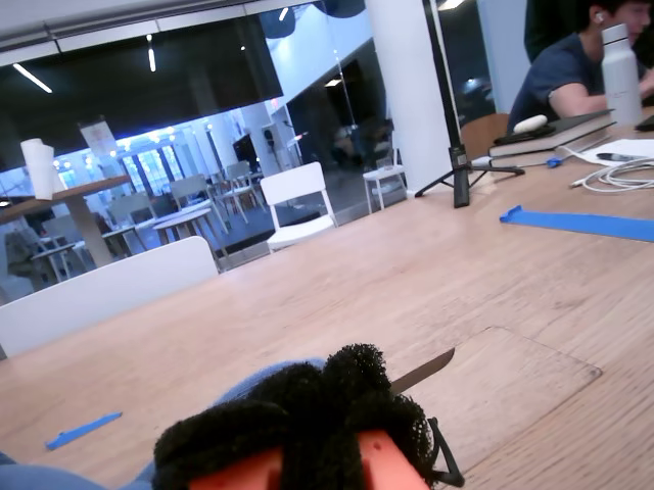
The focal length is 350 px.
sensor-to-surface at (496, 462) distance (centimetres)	18.7
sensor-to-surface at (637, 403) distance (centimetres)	18.9
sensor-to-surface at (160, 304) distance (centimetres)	63.5
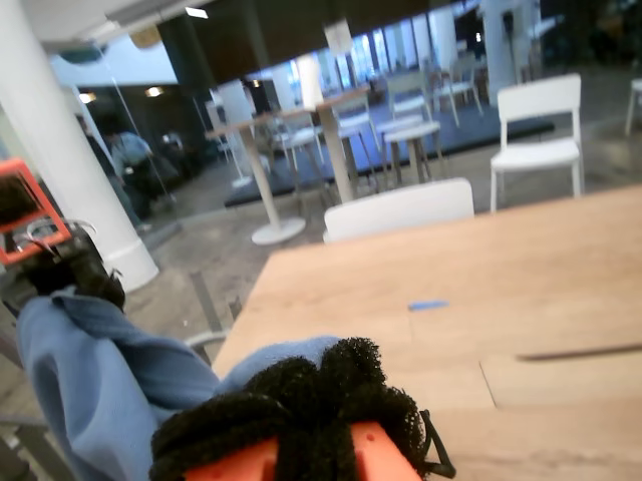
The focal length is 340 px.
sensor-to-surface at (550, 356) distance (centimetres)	47.5
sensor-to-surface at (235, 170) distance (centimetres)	363.4
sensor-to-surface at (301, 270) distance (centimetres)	89.3
